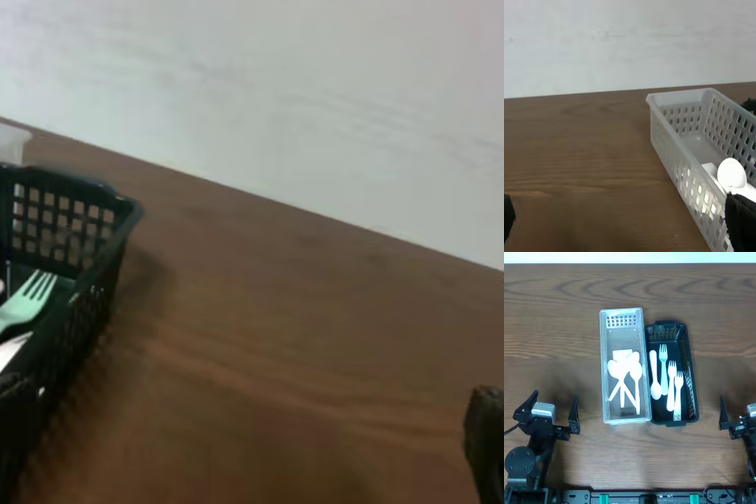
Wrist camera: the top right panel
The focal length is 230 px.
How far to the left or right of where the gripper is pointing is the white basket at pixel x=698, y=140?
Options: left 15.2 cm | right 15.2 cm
right 15.2 cm

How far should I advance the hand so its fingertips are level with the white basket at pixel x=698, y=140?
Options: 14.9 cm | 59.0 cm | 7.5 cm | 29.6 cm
29.6 cm

